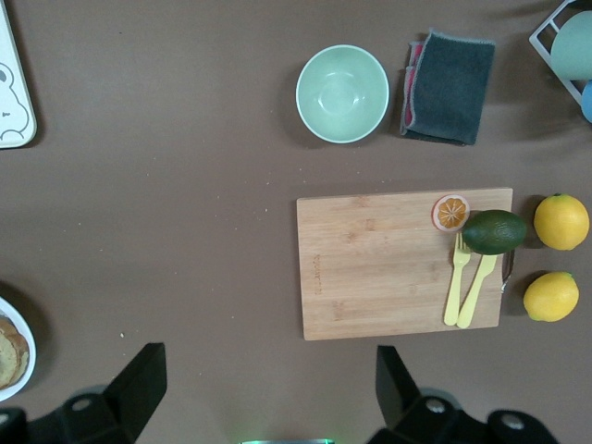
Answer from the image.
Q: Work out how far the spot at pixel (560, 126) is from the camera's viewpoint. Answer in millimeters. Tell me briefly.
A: 531 mm from the camera.
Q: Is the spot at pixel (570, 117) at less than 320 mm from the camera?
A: No
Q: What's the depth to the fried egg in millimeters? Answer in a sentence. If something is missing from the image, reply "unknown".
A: unknown
